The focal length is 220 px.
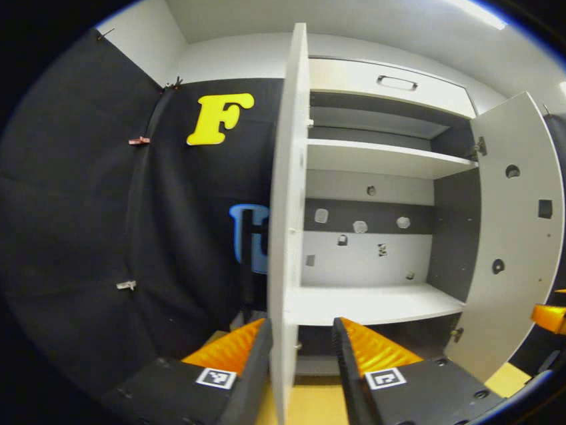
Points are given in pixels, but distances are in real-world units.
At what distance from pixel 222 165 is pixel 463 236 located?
0.92 metres

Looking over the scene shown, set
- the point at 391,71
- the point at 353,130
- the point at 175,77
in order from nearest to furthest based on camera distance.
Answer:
the point at 391,71 → the point at 353,130 → the point at 175,77

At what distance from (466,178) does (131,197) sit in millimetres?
1229

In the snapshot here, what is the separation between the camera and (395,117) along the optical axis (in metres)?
0.54

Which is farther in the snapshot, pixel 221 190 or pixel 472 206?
pixel 221 190

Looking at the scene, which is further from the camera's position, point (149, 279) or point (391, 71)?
point (149, 279)

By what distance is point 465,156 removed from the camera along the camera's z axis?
43.8 cm

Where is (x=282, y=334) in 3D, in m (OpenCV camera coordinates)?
(-0.004, 0.139, 0.182)

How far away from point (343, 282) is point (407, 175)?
50.1cm

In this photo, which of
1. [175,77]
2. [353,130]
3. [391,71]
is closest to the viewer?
[391,71]

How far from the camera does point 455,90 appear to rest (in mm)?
376

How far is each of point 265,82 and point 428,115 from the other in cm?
76.9

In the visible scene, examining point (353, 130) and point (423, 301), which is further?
point (353, 130)

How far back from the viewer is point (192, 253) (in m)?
0.81

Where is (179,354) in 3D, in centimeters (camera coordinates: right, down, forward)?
(-58.8, 84.4, 79.6)

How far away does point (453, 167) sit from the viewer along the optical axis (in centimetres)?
46.0

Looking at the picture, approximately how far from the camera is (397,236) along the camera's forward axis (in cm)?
68.9

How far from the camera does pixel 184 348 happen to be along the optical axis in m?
0.82

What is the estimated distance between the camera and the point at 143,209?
790 millimetres

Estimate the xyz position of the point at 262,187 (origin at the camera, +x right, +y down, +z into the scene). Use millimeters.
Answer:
(-81, -112, 820)

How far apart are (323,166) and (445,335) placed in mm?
764

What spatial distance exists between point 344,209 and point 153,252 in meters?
0.83

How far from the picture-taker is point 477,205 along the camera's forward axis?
0.40m
